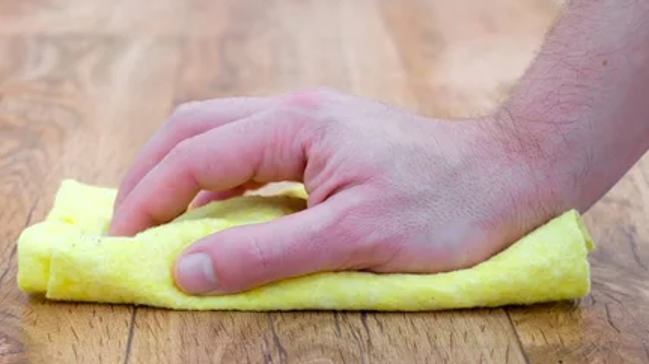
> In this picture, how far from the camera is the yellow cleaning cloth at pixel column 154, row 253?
It's 61.8 cm away.
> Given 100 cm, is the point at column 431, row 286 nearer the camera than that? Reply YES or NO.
YES.
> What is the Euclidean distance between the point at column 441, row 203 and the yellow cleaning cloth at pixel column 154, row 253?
Close to 11.5 cm.
